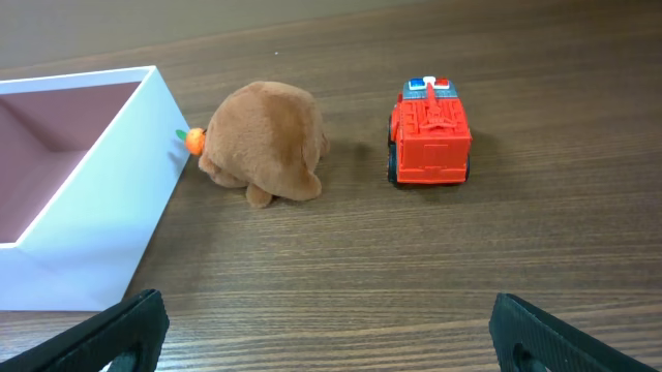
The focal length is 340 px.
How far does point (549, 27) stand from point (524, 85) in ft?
0.481

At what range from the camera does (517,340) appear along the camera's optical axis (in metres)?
0.082

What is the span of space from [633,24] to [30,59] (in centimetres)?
92.1

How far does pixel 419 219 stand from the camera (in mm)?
265

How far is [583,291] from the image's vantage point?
212 millimetres

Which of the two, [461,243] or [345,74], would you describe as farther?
[345,74]

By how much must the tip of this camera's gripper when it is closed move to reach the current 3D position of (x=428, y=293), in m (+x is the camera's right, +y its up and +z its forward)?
(0.068, -0.039, 0.130)

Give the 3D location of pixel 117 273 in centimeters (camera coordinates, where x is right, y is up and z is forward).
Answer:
(-15.5, -6.5, 24.5)

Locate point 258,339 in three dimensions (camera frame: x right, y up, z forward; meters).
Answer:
(-0.046, -0.101, 0.219)

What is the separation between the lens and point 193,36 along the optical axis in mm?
568

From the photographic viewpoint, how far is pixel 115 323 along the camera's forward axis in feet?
0.240

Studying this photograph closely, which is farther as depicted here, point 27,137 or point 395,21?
point 395,21

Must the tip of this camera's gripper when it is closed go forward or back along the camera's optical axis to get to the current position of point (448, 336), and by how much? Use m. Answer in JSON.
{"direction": "forward", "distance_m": 0.111}

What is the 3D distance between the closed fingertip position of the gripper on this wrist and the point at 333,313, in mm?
139

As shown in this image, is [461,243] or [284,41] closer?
[461,243]

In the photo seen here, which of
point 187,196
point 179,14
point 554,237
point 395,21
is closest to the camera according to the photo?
point 554,237

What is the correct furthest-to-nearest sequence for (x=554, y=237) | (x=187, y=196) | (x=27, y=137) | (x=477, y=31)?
(x=477, y=31) → (x=27, y=137) → (x=187, y=196) → (x=554, y=237)

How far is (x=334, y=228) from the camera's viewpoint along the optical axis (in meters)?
0.270

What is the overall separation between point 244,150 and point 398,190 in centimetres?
13.2

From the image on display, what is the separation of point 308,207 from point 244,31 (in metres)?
0.400

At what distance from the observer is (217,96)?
0.427m

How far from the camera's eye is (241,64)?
18.79 inches

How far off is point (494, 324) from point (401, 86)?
0.337 meters

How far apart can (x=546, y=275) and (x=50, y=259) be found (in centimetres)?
31.1

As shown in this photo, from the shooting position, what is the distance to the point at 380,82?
15.81 inches

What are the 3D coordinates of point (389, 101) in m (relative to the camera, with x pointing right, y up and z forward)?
(0.068, 0.092, 0.374)

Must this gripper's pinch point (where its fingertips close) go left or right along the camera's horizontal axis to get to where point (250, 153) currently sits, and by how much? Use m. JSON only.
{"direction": "left", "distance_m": 0.059}
